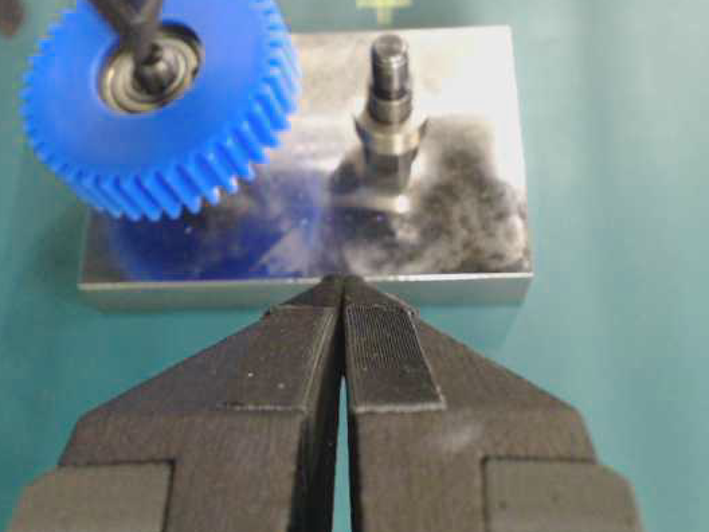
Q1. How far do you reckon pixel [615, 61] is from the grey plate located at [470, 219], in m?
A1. 0.101 m

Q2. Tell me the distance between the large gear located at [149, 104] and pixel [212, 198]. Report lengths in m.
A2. 0.032 m

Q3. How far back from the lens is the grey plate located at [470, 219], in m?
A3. 0.280 m

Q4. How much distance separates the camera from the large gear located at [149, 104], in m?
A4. 0.246 m

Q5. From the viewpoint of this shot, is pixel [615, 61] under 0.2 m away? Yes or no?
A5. no

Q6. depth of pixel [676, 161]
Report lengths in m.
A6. 0.310 m

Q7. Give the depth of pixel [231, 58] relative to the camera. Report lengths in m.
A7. 0.241 m

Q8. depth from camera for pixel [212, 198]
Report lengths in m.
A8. 0.247 m

